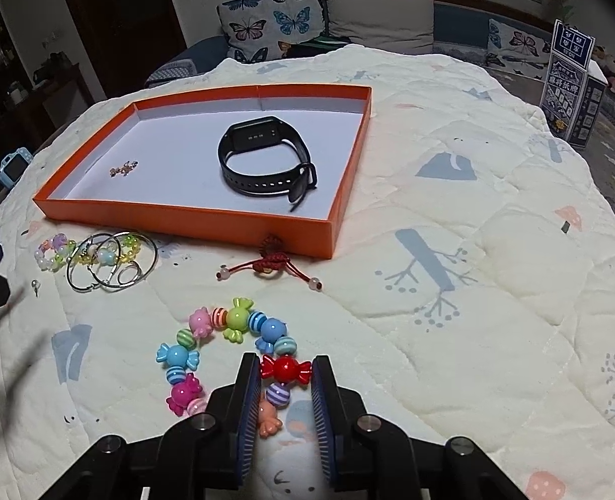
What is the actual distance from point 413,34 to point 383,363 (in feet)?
6.19

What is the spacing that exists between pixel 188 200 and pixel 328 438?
0.20 m

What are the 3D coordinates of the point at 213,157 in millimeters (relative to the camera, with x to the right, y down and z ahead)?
(-81, -82, 253)

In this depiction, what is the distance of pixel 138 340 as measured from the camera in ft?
0.48

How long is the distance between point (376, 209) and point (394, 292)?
0.06 m

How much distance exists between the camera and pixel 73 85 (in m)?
1.86

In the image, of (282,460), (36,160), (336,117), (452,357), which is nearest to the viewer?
(282,460)

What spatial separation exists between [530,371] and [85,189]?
1.280 feet

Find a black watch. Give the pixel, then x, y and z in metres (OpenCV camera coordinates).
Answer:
(264, 161), at (-0.033, -0.071, 0.239)

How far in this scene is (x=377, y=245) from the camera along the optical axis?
6.61 inches

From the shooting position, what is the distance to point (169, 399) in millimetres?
118

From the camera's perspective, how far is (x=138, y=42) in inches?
67.16

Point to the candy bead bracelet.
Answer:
(232, 336)

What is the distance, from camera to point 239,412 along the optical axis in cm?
7.4

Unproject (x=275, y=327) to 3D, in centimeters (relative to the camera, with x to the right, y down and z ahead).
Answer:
(-1.4, 3.4, 13.2)

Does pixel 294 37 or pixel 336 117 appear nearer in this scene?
pixel 336 117

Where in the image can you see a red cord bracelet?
(272, 265)

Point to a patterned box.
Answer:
(577, 83)

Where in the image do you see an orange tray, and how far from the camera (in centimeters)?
(202,222), 17.4 centimeters

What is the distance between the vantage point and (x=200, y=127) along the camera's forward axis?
0.30 metres

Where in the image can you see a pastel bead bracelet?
(56, 250)

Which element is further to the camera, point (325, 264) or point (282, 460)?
point (325, 264)

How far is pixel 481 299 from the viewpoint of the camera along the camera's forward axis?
138mm
